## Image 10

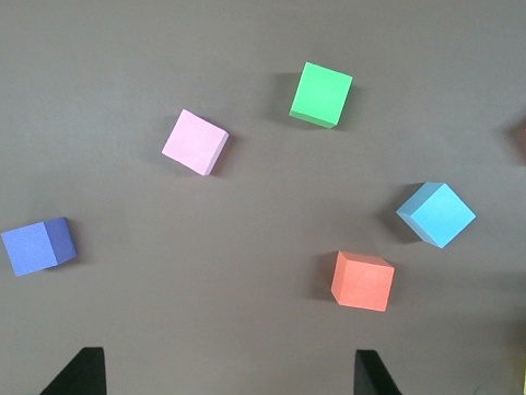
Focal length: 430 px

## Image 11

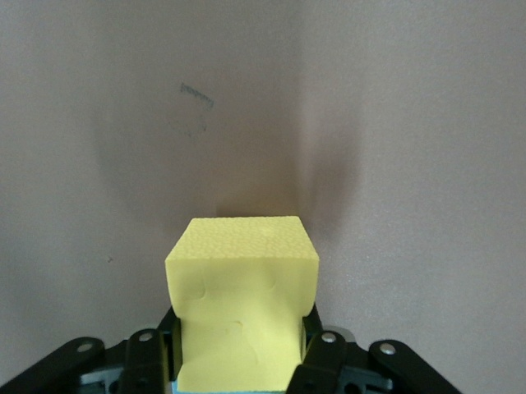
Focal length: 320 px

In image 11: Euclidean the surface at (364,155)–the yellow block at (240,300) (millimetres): 95
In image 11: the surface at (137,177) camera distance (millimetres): 187
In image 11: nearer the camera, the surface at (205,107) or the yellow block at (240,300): yellow block at (240,300)
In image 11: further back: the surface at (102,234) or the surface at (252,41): surface at (102,234)
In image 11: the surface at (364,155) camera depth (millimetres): 165
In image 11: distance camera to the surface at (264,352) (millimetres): 132
